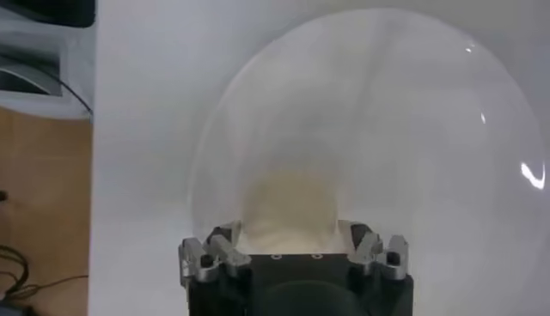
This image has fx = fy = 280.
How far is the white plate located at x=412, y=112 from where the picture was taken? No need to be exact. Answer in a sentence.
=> The white plate located at x=412, y=112 sits about 25 cm away.
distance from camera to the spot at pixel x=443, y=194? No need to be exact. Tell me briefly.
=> Looks like 26 cm.
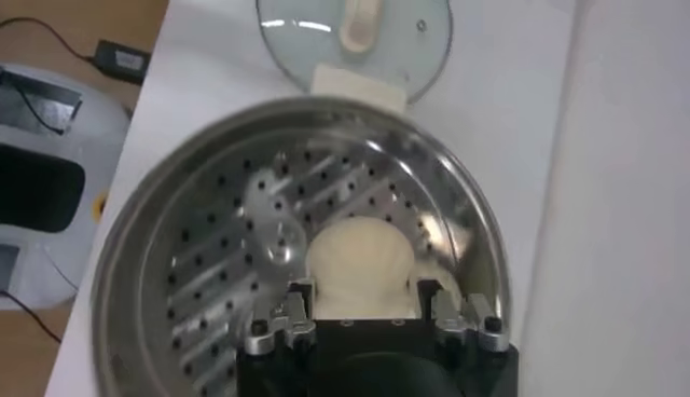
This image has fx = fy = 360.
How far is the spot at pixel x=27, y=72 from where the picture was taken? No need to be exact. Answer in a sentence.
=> The spot at pixel x=27, y=72 sits about 84 cm away.
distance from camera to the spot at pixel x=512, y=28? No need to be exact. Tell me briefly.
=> Looks like 57 cm.
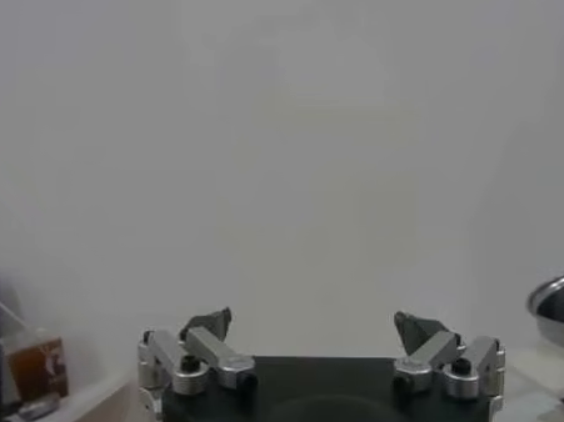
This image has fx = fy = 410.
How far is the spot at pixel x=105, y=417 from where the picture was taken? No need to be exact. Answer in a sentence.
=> The spot at pixel x=105, y=417 sits about 74 cm away.
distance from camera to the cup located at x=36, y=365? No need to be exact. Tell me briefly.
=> Looks like 66 cm.
